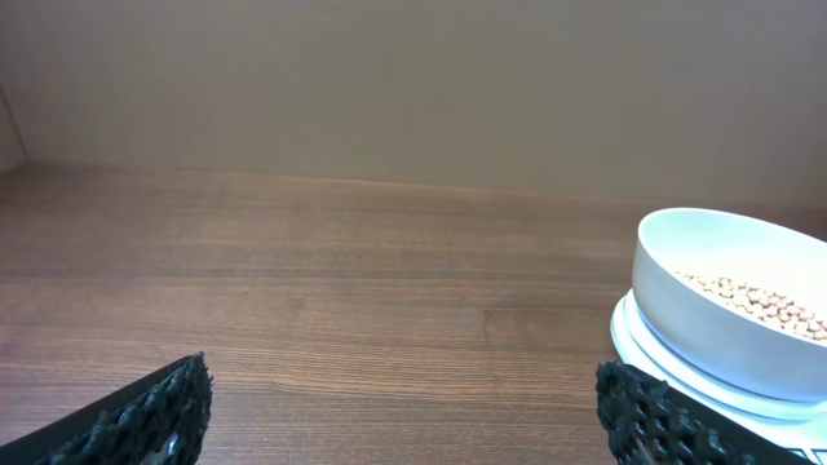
Q1. How far left or right of the fingertips is the white bowl located at (711,243)?
(A) 10 in left
(B) 10 in right
A1. (B) 10 in right

Q2. The white scale located at (791,421) — how much sideways and how much up or down to line up?
(A) 9 in left, then 6 in up
(B) 9 in left, then 6 in down
(C) 9 in right, then 6 in down
(D) 9 in right, then 6 in up
A2. (C) 9 in right, then 6 in down

Q3. How far in the gripper's pointing direction does the white bowl located at (711,243) lie beyond the fingertips?
(A) 10 in
(B) 5 in
A3. (A) 10 in

Q4. How far forward of the tool tip is the white scale located at (791,421), along the tool axis?
(A) 5 in
(B) 8 in
A4. (A) 5 in

